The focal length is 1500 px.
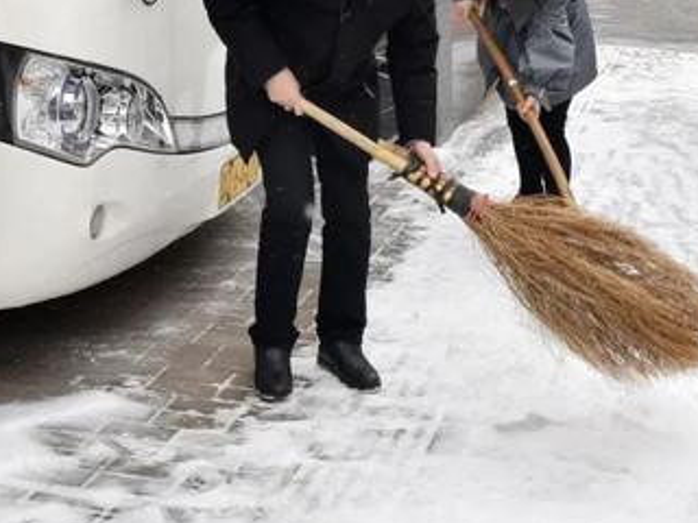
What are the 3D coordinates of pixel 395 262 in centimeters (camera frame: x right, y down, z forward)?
(19, 0, 618)

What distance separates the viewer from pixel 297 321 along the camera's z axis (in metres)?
5.43

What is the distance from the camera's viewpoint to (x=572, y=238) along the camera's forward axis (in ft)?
14.6

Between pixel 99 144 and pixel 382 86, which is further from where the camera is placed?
pixel 382 86

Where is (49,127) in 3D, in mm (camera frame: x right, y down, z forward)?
(-869, -388, 4291)

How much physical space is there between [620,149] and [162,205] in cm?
430

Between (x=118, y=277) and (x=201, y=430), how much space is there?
5.31ft

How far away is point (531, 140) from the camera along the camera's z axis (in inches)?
241

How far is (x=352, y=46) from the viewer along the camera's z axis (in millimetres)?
4513

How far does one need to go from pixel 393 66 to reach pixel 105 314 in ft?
4.78

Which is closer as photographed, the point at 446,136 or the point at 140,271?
the point at 140,271

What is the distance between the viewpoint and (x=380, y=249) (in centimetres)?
639

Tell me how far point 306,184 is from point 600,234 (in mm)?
895

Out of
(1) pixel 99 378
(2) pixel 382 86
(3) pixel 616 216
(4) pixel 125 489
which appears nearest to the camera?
(4) pixel 125 489

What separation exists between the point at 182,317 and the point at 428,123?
126 centimetres

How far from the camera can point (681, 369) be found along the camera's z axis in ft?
14.1

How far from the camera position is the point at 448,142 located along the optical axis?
8826 millimetres

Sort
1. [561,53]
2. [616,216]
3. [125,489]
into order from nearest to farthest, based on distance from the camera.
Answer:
1. [125,489]
2. [561,53]
3. [616,216]

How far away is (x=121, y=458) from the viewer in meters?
4.16

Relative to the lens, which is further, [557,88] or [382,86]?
[382,86]

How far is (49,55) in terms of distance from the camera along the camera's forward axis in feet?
13.9

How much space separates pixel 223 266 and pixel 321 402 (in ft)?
5.04

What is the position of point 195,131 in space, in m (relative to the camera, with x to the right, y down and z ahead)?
(-0.51, -0.43, 4.96)
